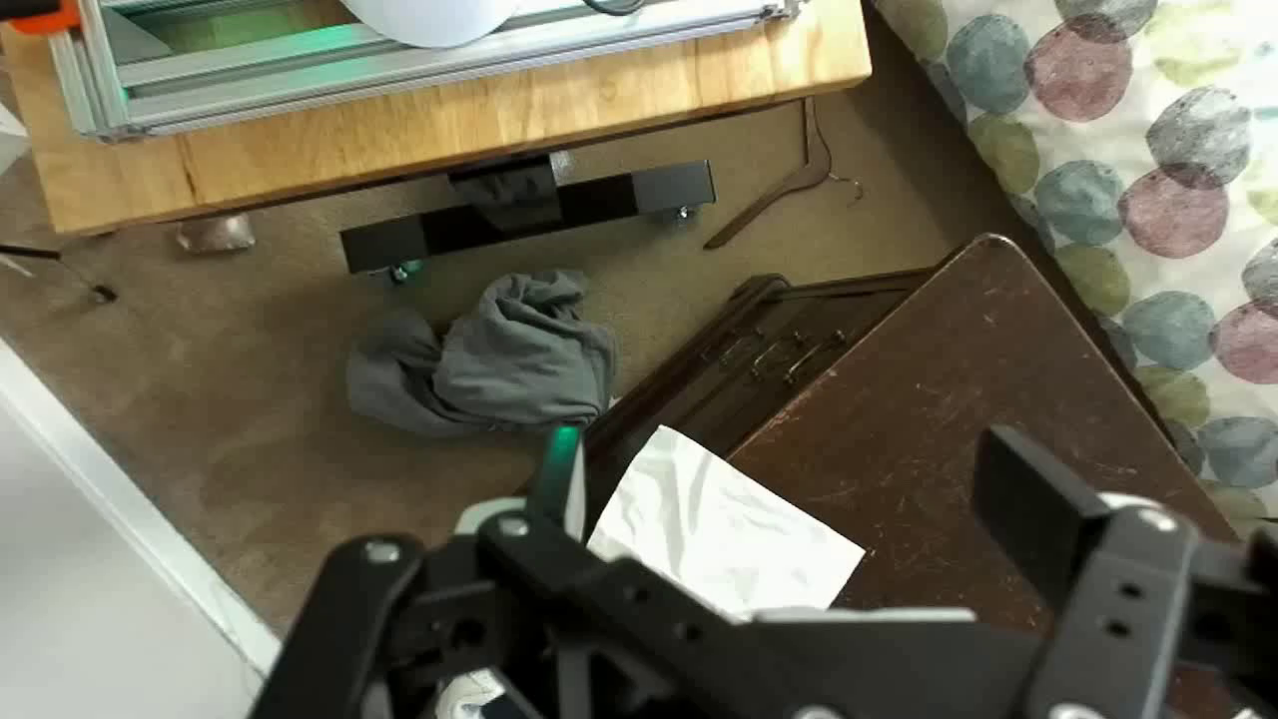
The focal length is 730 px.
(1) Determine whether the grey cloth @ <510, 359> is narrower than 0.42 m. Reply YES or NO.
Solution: YES
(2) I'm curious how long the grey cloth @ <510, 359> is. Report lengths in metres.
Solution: Approximately 0.462 m
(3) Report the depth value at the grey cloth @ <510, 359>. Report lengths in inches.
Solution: Approximately 47.6 in
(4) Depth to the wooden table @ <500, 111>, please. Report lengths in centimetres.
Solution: Approximately 59.1 cm
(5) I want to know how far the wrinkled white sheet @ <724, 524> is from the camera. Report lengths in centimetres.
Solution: Approximately 58.8 cm
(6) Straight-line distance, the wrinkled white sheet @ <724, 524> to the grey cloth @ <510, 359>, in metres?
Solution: Approximately 0.697 m
